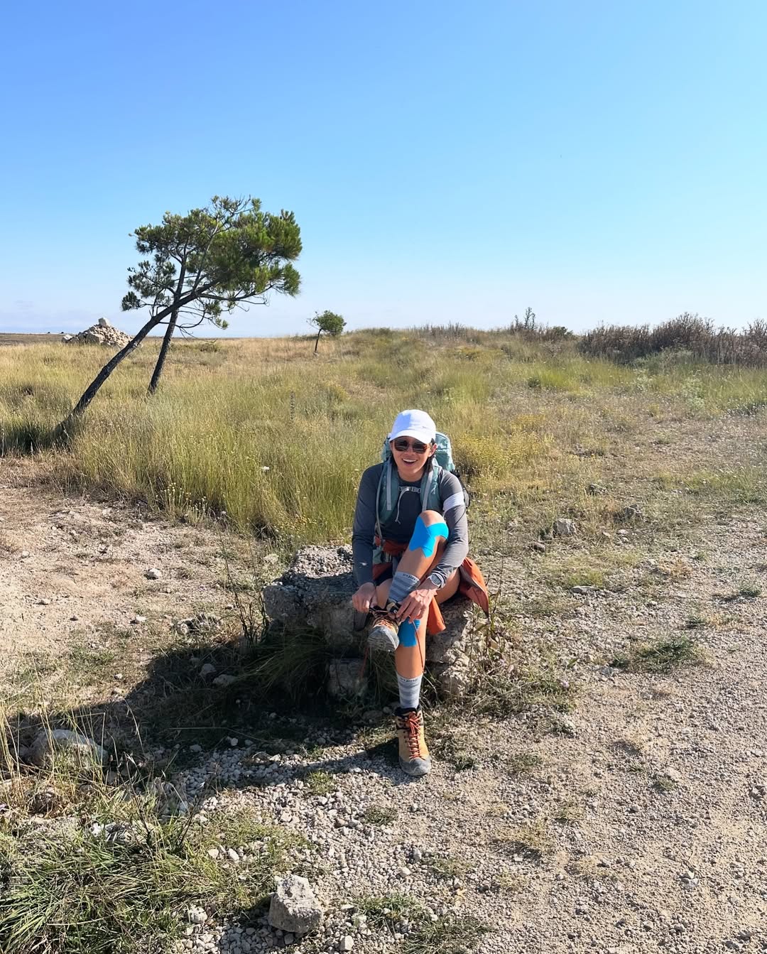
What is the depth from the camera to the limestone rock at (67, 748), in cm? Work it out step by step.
Edge pixels: (29, 751), (107, 753)
Physical span across the view ~ 30.9 cm
Apparent span = sqrt((107 - 29)**2 + (753 - 751)**2) = 78 px
Focal length ~ 670 px
Depth = focal length * physical span / apparent span = 670 * 30.9 / 78 = 265.4 cm
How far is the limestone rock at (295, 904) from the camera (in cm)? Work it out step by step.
Edge pixels: (296, 875), (296, 935)
Physical span across the view ~ 17.7 cm
Apparent span = 935 - 875 = 60 px
Depth = focal length * physical span / apparent span = 670 * 17.7 / 60 = 197.7 cm
